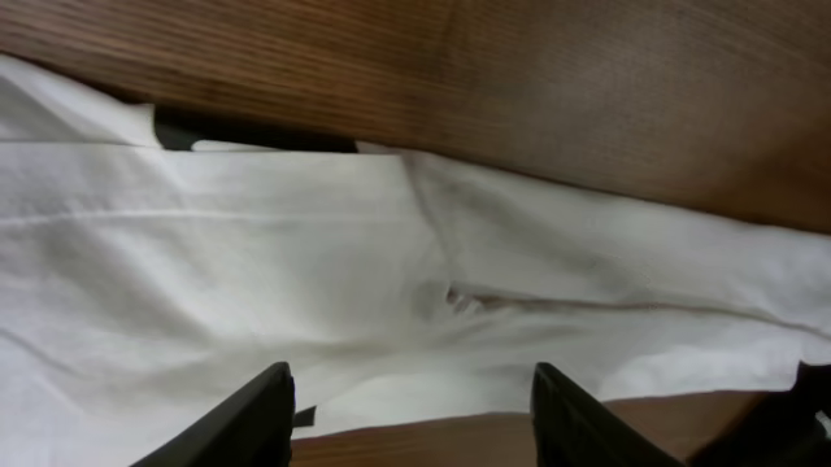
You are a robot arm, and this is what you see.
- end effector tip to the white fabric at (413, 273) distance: 0.11 metres
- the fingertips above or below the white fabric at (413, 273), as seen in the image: below
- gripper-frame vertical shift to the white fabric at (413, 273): 0.03 metres down
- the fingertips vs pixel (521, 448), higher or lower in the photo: higher
